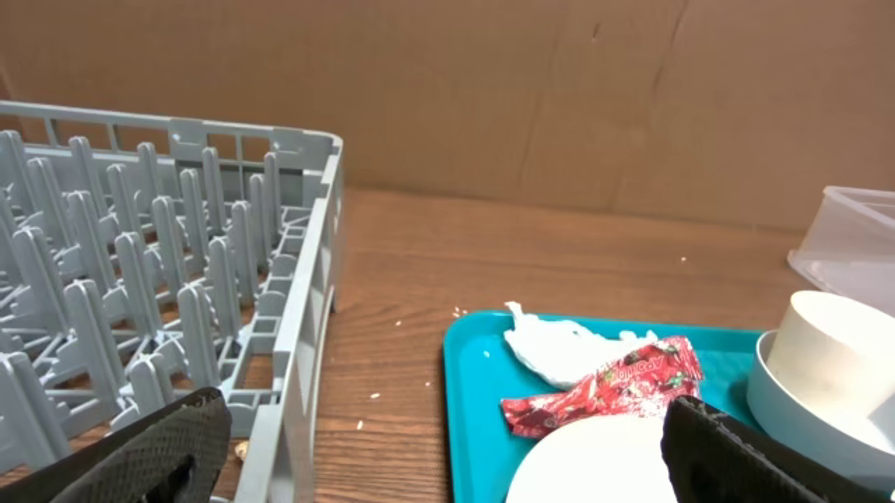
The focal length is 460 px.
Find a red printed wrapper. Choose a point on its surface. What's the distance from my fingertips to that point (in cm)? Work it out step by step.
Where the fingertips would meet: pixel (444, 413), depth: about 9.5 cm
Red printed wrapper: pixel (645, 379), depth: about 30.8 cm
Ahead = object depth - fingertip depth = 30.8 - 9.5 = 21.3 cm
Right of the fingertips: about 13.5 cm
Down from the fingertips: about 5.3 cm
Distance = sqrt(ahead^2 + right^2 + down^2) = sqrt(21.3^2 + 13.5^2 + 5.3^2) = 25.8 cm
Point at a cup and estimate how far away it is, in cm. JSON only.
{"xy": [831, 358], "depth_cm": 28.6}
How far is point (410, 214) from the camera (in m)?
0.56
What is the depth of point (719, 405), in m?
0.34
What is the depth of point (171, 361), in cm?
27.8
